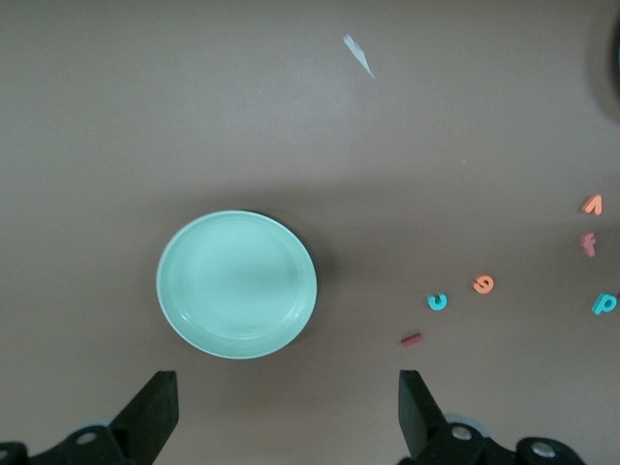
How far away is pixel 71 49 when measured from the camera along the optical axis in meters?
0.42

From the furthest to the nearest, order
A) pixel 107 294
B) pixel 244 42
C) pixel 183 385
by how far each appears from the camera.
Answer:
pixel 183 385 → pixel 107 294 → pixel 244 42

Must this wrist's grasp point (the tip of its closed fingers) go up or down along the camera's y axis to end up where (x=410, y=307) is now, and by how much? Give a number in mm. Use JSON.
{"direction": "down", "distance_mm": 35}

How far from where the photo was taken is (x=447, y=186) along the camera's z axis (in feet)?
1.57

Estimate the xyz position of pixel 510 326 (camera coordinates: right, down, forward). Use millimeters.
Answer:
(281, 129, 532)

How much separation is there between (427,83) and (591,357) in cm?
46.8

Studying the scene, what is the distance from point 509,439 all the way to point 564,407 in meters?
0.10

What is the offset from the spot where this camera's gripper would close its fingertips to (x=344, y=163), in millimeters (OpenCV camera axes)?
(49, -153, 299)

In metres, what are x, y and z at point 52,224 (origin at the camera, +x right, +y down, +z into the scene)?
(-0.323, -0.015, 0.461)

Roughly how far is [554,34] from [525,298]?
337 millimetres

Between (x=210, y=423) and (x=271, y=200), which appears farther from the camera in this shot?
(x=210, y=423)

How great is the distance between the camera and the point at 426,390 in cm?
12.8

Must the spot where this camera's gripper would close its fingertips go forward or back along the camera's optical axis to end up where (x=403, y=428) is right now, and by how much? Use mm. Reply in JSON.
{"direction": "back", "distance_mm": 21}

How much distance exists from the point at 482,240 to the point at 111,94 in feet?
1.62

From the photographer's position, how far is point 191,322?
0.49 metres

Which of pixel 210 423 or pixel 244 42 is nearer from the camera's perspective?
pixel 244 42

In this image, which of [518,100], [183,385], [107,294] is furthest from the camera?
[183,385]

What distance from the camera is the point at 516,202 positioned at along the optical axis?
1.599ft

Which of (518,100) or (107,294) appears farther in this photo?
(107,294)

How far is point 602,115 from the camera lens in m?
0.47

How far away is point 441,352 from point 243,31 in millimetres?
490

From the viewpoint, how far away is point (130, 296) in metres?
0.49

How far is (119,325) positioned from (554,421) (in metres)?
0.66

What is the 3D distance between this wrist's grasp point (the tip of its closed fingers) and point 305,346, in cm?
36.9

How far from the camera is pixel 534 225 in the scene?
49.6 centimetres

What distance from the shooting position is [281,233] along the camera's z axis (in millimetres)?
466

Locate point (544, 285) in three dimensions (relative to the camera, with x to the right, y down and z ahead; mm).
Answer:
(323, 68, 519)
